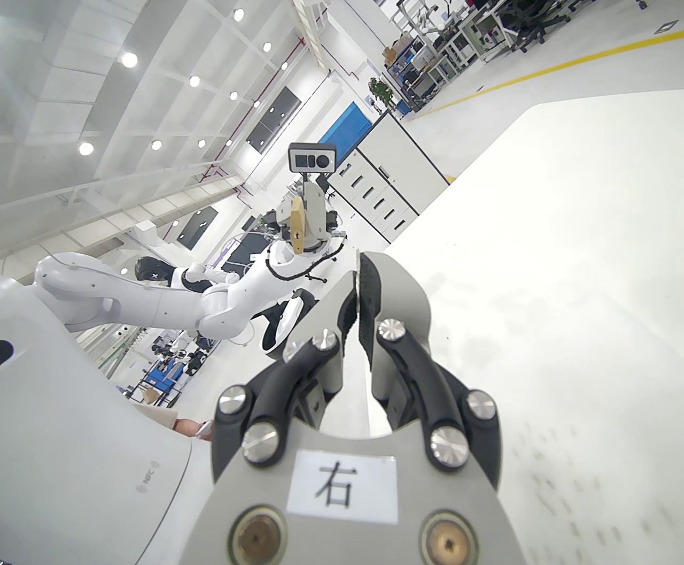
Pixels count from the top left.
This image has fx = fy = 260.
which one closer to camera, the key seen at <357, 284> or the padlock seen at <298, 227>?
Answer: The key
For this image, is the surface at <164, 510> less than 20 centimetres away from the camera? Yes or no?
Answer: No
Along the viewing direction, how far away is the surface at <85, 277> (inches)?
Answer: 16.9 inches
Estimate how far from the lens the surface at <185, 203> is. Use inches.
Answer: 222.1 inches
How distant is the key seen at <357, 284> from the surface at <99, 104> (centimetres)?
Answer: 493.3 centimetres
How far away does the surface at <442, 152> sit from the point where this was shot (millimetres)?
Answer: 3187 millimetres
